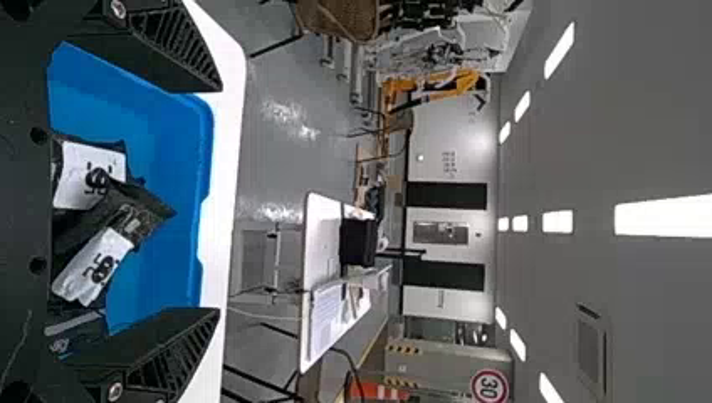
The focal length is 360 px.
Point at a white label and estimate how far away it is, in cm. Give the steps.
Location: (78, 195)
Edges: (86, 208), (96, 149)
Size in the image = √((96 − 86)² + (208 − 149)²) = 60 px
Real size ≈ 5.3 cm
Depth = focal length × real size / size in the image = 360 × 5.3 / 60 = 31.8 cm
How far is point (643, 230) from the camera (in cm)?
281.9
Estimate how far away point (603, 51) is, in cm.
365.7
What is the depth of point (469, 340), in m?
8.166
